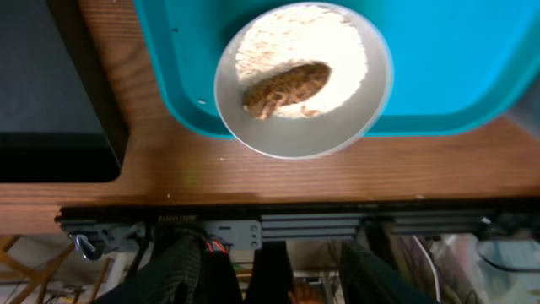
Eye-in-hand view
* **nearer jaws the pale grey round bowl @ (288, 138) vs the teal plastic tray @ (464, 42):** the pale grey round bowl
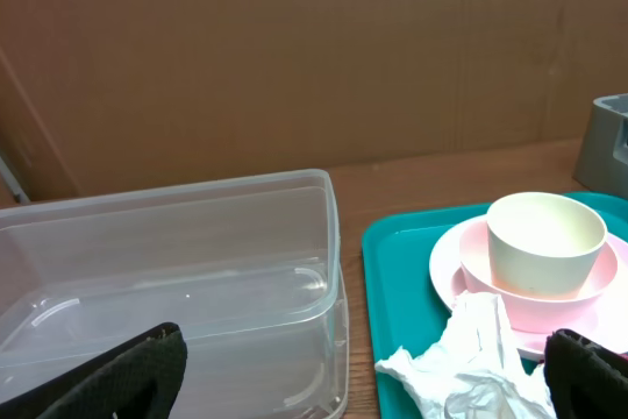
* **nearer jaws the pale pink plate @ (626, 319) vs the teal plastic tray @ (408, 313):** the teal plastic tray
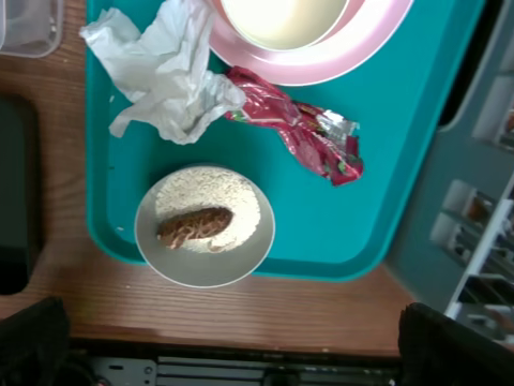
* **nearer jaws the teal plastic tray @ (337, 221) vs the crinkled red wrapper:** the crinkled red wrapper
